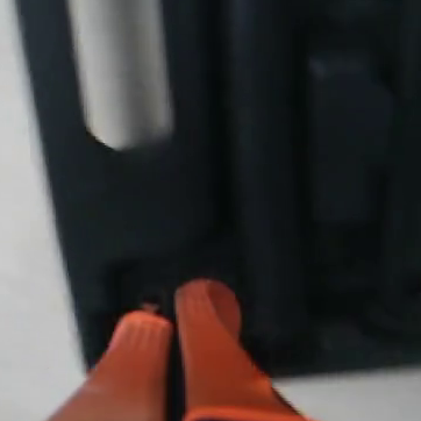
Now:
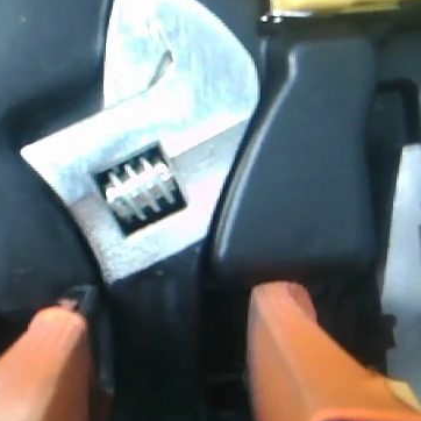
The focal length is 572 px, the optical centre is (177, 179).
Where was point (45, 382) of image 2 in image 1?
on the gripper
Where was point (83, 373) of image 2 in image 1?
on the gripper
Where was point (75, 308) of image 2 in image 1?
on the gripper
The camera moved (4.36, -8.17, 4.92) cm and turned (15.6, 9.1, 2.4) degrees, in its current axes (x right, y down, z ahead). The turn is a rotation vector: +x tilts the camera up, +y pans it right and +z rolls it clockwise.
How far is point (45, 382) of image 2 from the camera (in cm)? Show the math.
Same point in image 1: it moves with the camera, so can't triangulate
Depth by eye ~ 8.1 cm
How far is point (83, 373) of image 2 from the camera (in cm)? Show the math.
Same point in image 1: it moves with the camera, so can't triangulate
Depth by eye ~ 10.3 cm
